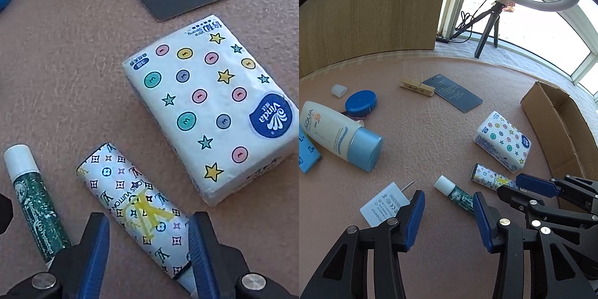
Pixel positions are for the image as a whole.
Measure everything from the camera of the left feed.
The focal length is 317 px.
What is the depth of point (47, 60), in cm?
19.2
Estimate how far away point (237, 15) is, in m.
0.176
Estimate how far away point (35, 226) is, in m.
0.137
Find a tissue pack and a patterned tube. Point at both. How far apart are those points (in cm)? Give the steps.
Tissue pack: at (213, 103), depth ≈ 12.6 cm
Patterned tube: at (133, 200), depth ≈ 13.7 cm
Gap in the image plane ≈ 5.3 cm
Depth gap = 13.7 − 12.6 = 1.1 cm
Total distance = √(gap in the image plane² + depth gap²) = √(5.3² + 1.1²) = 5.4 cm
